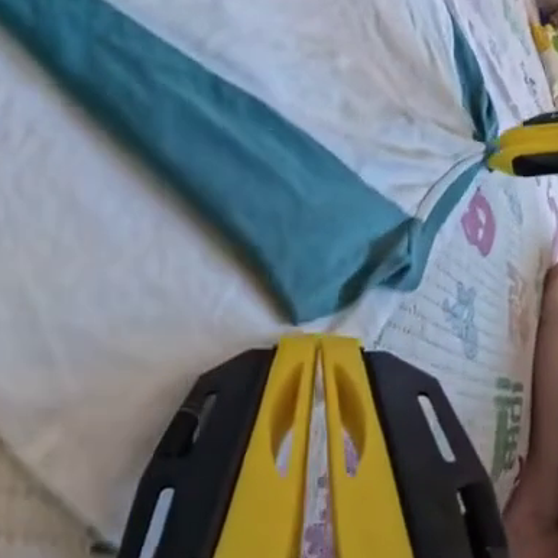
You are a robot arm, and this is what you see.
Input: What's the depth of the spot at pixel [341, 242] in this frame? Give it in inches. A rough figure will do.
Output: I'd say 8 in.
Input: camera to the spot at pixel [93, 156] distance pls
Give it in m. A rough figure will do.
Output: The depth is 0.14 m.
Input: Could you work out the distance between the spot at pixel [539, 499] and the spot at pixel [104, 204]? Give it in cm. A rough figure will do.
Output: Somewhere around 52 cm.
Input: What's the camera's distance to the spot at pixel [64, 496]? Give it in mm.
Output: The depth is 109 mm.
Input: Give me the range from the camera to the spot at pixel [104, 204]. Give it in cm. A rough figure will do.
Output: Around 14 cm.
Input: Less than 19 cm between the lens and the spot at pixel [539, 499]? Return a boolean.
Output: False
